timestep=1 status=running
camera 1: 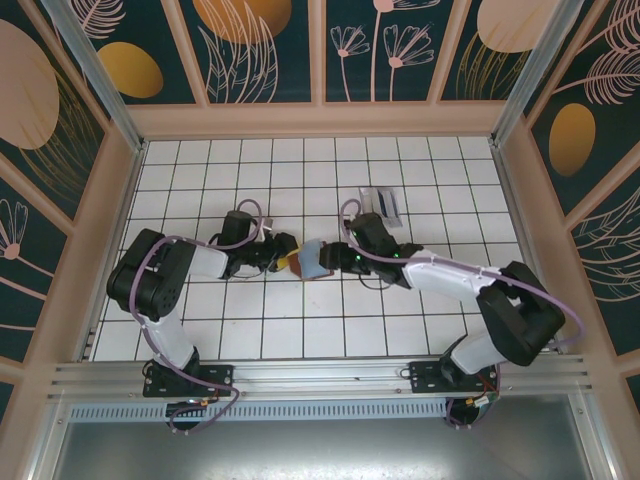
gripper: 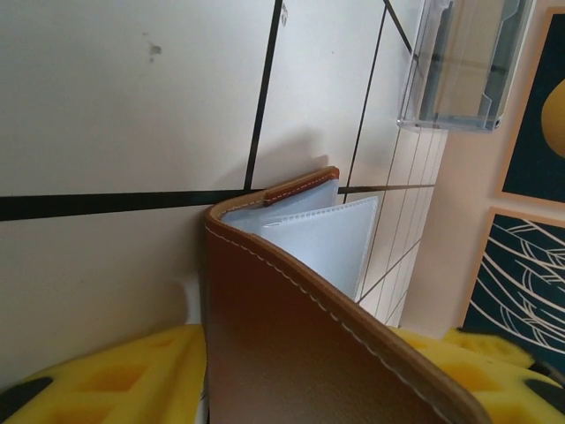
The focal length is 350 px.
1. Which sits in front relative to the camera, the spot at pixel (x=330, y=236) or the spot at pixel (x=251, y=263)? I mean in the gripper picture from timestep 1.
spot at pixel (x=251, y=263)
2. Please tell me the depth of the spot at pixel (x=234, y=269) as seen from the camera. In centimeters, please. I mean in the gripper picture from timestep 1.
8.2
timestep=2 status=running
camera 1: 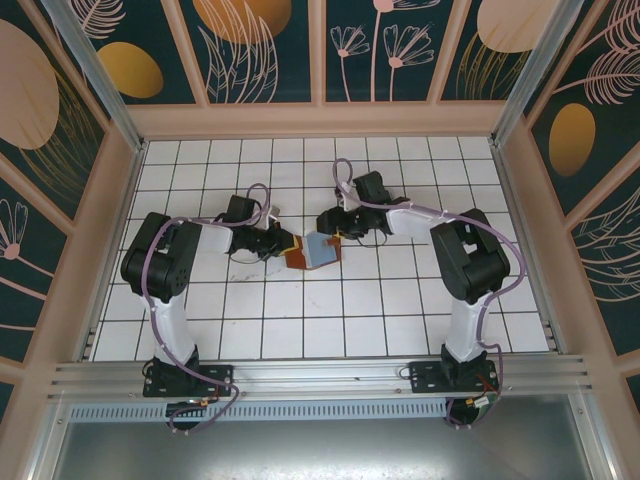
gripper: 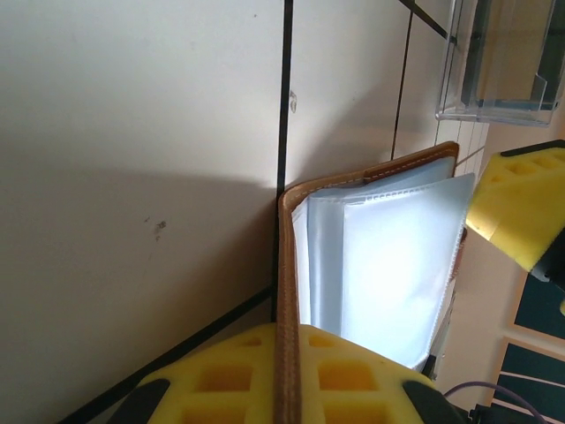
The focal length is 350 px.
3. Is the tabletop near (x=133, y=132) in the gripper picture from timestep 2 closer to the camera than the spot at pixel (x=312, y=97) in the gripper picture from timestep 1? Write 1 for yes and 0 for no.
1
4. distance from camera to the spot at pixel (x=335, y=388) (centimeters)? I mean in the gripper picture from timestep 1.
6.6
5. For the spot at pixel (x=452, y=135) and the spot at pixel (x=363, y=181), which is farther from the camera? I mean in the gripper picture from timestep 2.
spot at pixel (x=452, y=135)
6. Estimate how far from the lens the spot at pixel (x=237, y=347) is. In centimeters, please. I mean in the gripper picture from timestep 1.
9.0
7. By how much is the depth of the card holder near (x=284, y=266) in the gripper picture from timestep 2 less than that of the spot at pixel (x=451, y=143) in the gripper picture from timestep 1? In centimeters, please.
56.3
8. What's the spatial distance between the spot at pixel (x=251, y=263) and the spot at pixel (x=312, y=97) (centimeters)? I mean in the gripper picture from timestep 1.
8.2
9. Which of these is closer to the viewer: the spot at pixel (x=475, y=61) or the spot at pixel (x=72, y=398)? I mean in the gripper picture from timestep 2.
spot at pixel (x=72, y=398)
